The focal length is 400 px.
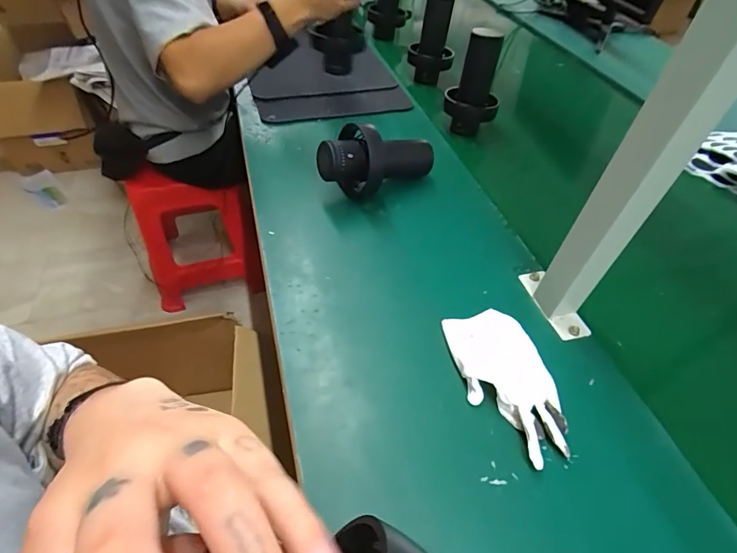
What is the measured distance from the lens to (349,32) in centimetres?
67.3

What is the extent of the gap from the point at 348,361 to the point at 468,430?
13.6 cm

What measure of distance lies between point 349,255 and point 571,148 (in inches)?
34.63

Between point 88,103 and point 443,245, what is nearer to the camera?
point 443,245

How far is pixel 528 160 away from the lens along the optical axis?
46.19 inches

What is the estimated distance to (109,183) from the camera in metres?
1.586

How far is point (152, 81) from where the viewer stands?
30.62 inches

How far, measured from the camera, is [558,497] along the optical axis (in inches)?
13.89

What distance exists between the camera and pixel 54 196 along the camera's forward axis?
61.19 inches

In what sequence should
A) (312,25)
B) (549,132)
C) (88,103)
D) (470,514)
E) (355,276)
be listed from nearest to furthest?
1. (470,514)
2. (355,276)
3. (312,25)
4. (549,132)
5. (88,103)

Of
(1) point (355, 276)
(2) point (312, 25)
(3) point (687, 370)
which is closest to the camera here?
(1) point (355, 276)

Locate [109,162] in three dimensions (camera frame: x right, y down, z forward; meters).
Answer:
(-0.668, -0.295, 1.039)

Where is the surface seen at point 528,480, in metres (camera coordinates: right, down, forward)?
(0.143, 0.182, 0.359)

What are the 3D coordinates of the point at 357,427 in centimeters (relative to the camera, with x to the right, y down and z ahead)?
(-1.1, 14.6, 38.8)

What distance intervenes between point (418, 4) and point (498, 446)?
2.322 metres

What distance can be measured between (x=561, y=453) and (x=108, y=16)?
94.0 centimetres

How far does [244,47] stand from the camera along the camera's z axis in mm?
654

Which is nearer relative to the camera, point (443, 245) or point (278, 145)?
point (443, 245)

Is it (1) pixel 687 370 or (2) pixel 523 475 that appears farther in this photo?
(1) pixel 687 370

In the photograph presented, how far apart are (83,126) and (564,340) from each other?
153.1 centimetres

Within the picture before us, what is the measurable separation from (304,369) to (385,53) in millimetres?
912

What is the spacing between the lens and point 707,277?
0.710 m

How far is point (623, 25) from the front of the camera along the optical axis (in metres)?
1.105
